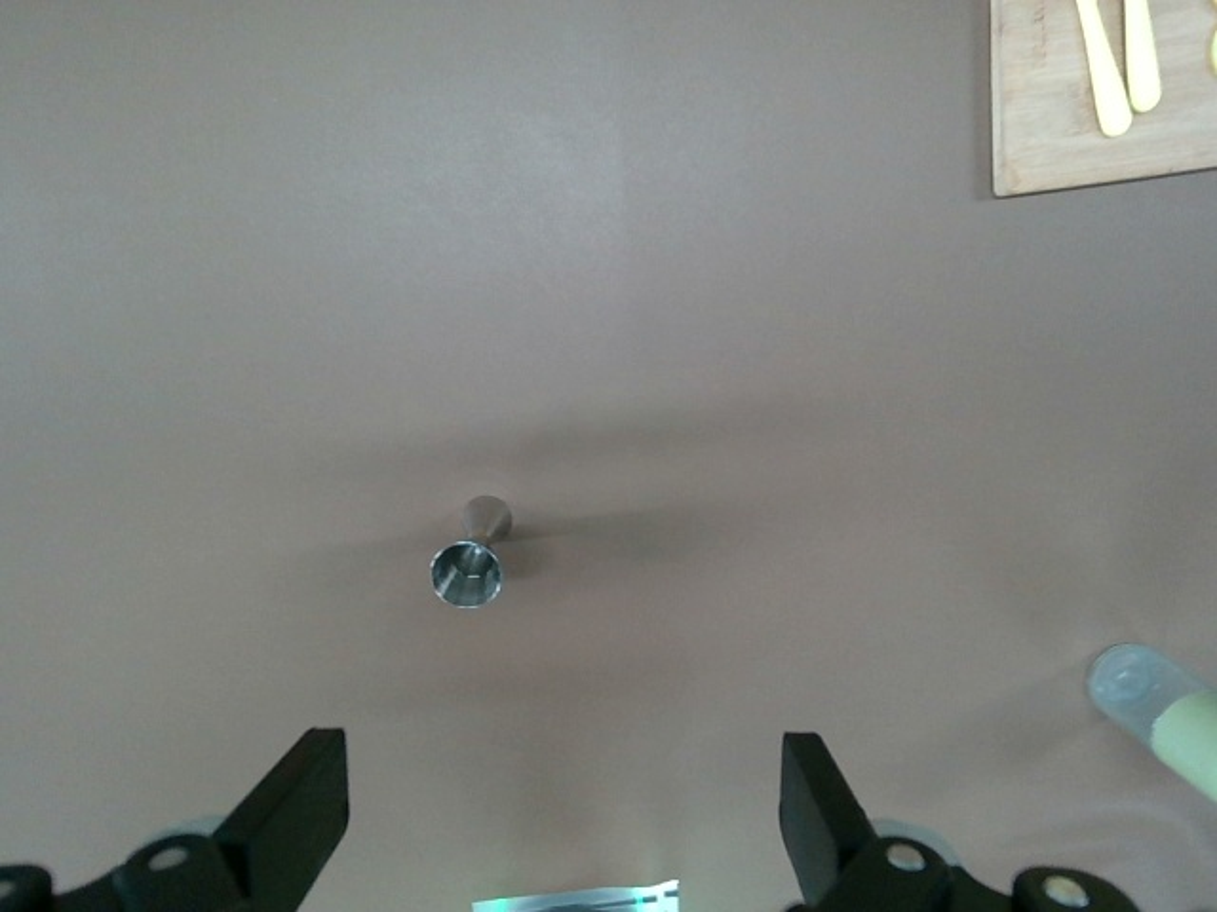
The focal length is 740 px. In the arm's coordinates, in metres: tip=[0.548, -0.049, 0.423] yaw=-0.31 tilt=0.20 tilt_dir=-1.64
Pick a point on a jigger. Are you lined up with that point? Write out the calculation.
Jigger: at (466, 574)
Spot straight below the gripper: (574, 392)
Offset right in the picture ≈ -0.076 m
Offset up in the picture ≈ -0.101 m
Picture right, in the arm's axes = (cos(yaw), sin(yaw)) = (cos(-0.31), sin(-0.31)) = (0.952, -0.305)
Picture up, in the arm's axes = (-sin(yaw), cos(yaw)) = (0.305, 0.952)
Move = offset right × picture right + offset up × picture up = -0.076 × (0.952, -0.305) + (-0.101) × (0.305, 0.952) = (-0.103, -0.073) m
New position = tip + move = (0.548, -0.049) + (-0.103, -0.073) = (0.445, -0.122) m
Distance to move = √((-0.103)² + (-0.073)²) = 0.126 m
Lined up (within 0.02 m)? 0.126 ≥ 0.02, so no
